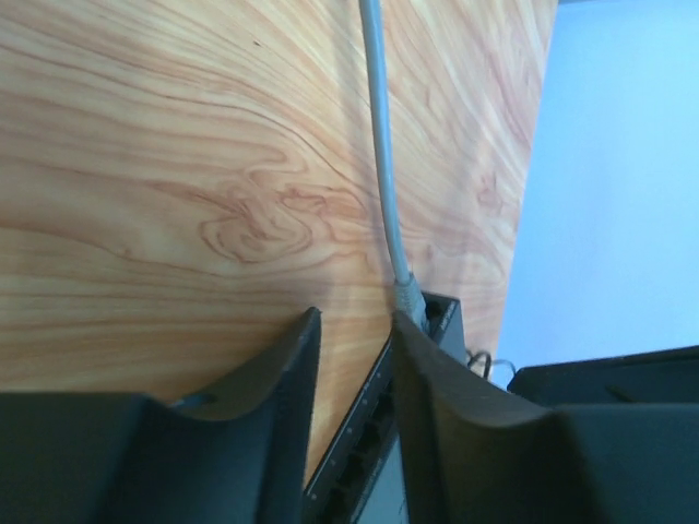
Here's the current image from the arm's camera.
Between point <229, 212> and point <177, 139>, how far is it in mm?
=> approx 23 mm
How far from point <612, 127> is point <2, 175> in mm?
=> Estimated: 555 mm.
Depth to point <138, 159>, please. Report lengths in mm.
=> About 88 mm.
How much distance separates the camera from point <2, 175> in mm?
=> The depth is 69 mm.
So how far away from us is point <485, 307> in this picture in mm?
=> It's roughly 386 mm from the lens.
From this vantage point, how far off is point <612, 127> in mm?
=> 478 mm or so.
Assess if point <229, 212> is at a larger distance from the camera than point <500, 95>.
=> no
Estimate the distance from the camera to point <177, 139>. Report lengths in mm.
=> Its depth is about 95 mm.
